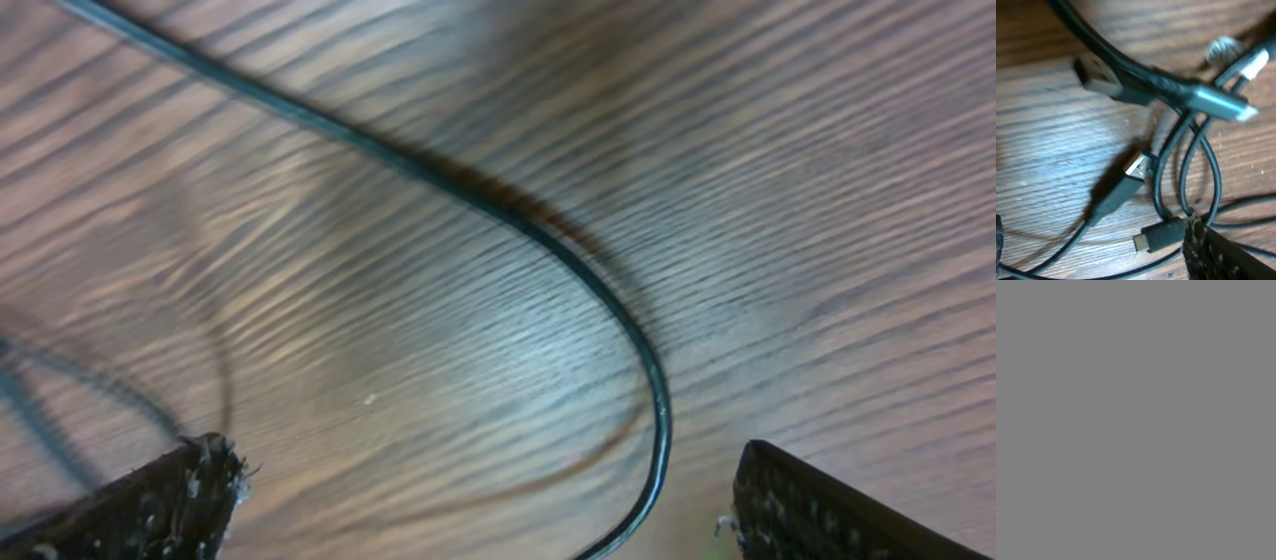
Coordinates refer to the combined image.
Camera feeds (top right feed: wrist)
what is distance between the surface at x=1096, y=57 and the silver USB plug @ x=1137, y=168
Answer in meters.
about 0.054m
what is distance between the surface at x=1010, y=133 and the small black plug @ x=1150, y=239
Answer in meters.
about 0.093m
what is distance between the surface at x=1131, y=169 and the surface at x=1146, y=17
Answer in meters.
about 0.062m
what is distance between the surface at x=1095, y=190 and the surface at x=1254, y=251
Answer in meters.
about 0.146m
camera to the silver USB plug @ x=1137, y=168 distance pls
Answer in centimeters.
about 11.7cm
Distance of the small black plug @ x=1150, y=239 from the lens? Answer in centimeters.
about 14.1cm
